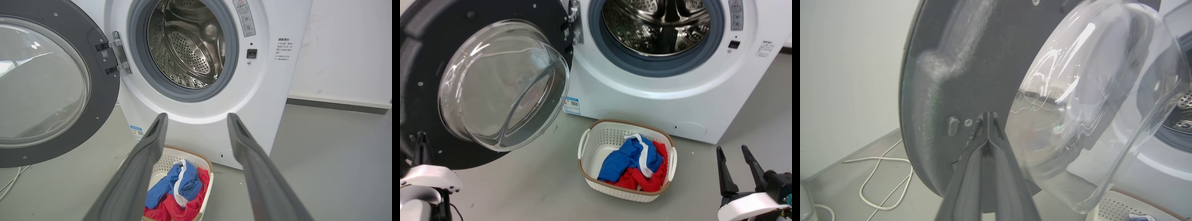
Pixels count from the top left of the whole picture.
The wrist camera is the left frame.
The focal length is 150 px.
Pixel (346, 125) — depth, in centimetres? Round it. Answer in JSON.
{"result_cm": 79}
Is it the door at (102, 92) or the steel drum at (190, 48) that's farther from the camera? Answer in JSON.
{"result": "steel drum"}
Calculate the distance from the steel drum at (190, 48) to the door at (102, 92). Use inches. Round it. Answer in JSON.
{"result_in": 19}
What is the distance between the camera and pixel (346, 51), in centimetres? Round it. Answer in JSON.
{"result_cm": 73}
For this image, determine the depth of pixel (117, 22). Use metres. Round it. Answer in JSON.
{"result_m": 0.45}
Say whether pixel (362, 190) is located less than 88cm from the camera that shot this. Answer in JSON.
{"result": true}
